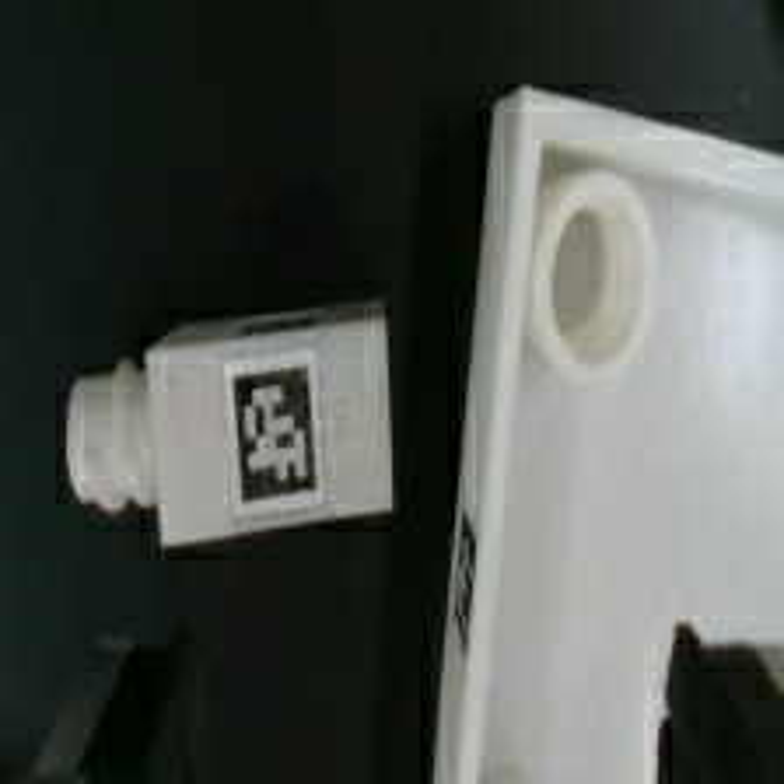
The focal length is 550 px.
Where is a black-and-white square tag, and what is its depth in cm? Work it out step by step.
Pixel: (274, 414)
Opposite edges: (227, 436), (318, 431)
Apparent size = √((318 - 227)² + (436 - 431)²) = 91 px
Real size ≈ 2.4 cm
Distance = focal length · real size / apparent size = 550 · 2.4 / 91 = 14.5 cm
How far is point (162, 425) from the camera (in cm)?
14.5
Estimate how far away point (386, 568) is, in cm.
18.4
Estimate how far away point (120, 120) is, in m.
0.17
